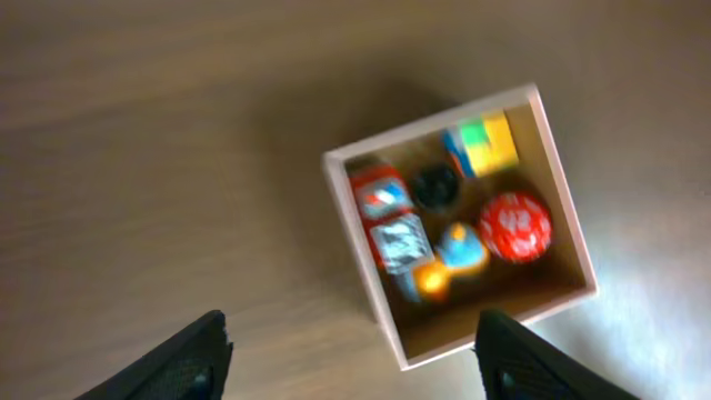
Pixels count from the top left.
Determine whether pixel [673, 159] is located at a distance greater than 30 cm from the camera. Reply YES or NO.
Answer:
YES.
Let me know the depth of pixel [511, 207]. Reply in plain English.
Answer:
I'd estimate 33.5 cm.
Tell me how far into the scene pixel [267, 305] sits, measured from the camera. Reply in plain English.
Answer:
I'd estimate 38.6 cm.
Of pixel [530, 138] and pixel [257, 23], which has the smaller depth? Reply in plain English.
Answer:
Pixel [530, 138] is nearer the lens.
